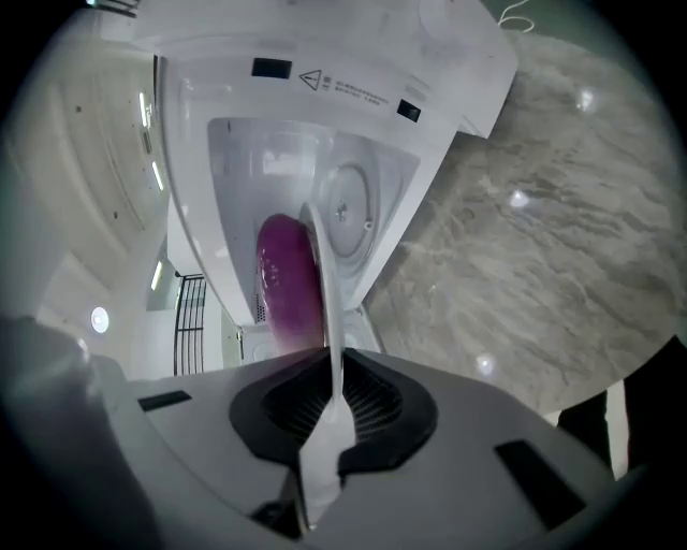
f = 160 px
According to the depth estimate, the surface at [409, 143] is 11.8cm from the camera.
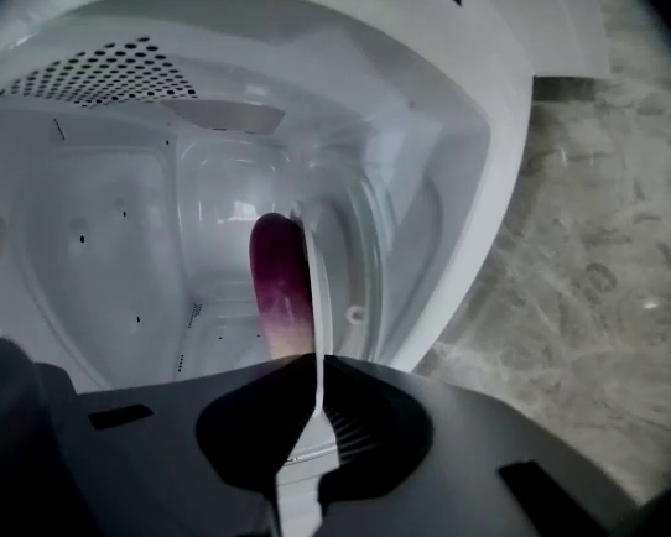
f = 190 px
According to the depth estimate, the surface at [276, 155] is 22.5cm from the camera.
